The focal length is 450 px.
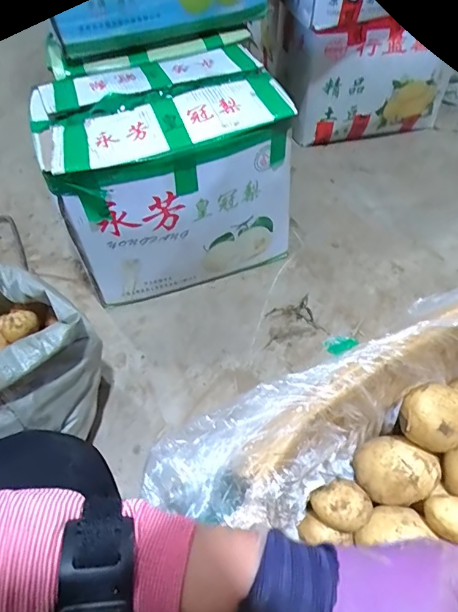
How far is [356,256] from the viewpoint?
1118 mm

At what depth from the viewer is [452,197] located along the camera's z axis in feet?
4.167

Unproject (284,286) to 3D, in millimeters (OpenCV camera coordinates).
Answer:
(129, -46, 1051)

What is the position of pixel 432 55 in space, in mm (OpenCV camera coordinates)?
(598, -734, 1329)

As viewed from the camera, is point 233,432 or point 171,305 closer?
point 233,432

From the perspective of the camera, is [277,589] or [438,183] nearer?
[277,589]

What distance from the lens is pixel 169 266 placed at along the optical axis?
3.238ft

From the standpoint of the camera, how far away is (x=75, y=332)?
0.650m

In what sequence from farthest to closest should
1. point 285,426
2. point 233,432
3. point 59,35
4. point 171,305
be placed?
point 59,35 > point 171,305 > point 233,432 > point 285,426

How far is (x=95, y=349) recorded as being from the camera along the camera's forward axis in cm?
71.9

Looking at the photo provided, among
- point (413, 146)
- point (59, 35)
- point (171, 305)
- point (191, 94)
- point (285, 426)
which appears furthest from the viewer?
point (413, 146)

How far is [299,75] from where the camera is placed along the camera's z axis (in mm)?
1383

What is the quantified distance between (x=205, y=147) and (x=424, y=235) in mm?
657

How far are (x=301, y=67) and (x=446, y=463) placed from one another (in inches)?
47.73

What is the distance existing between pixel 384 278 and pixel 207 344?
1.470ft

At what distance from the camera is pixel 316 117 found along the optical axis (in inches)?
55.91

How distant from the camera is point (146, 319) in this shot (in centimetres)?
102.1

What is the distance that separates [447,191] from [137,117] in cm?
89.9

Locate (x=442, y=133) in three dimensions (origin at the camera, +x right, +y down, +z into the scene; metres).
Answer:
(0.712, -0.573, 1.512)

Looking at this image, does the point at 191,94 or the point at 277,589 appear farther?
the point at 191,94

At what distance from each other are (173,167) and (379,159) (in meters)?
0.847

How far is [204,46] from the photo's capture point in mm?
1092

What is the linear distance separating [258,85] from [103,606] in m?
0.935
